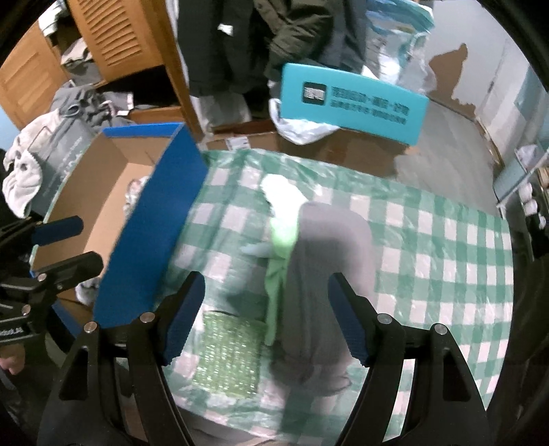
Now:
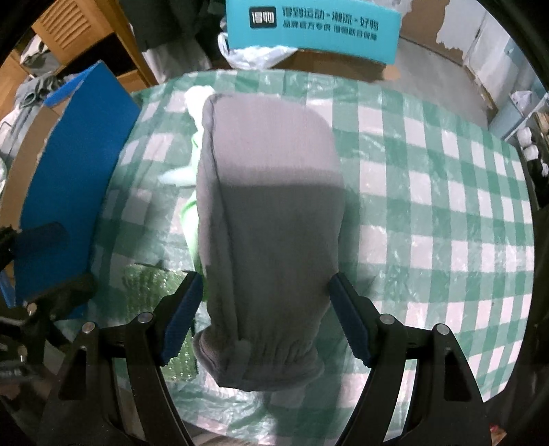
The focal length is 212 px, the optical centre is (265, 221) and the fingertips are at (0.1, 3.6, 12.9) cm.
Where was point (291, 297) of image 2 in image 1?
[341, 338]
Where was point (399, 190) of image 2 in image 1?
[407, 268]
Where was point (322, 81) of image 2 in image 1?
[363, 179]
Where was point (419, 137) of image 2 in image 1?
[428, 226]
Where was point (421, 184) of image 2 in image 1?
[424, 263]
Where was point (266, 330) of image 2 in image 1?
[328, 359]
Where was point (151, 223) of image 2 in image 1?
[230, 281]
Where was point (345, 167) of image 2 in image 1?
[373, 252]
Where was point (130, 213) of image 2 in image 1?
[211, 271]
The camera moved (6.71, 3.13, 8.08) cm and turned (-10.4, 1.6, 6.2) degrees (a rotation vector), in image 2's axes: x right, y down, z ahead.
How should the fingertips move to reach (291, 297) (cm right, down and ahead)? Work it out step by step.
In image 1: (341, 338)
Lens distortion: too large to triangulate
Depth by eye ≈ 11.4 cm
Right of the camera ≈ 1.5 cm
Down from the camera ≈ 4.3 cm
Offset = (right, down, depth) − fingertips = (1.5, 4.3, 11.4) − (0.1, 3.6, 12.9) = (1.4, 0.7, -1.5) cm
If I closed now, would that point be between the fingertips? yes
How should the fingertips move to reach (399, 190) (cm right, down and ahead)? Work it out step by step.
In image 1: (407, 268)
Lens distortion: too large to triangulate
Depth by eye ≈ 18.5 cm
Right of the camera ≈ 13.7 cm
Down from the camera ≈ -3.2 cm
Offset = (right, down, depth) − fingertips = (13.7, -3.2, 18.5) − (0.1, 3.6, 12.9) = (13.6, -6.8, 5.6) cm
If I closed now, would that point be between the fingertips? no
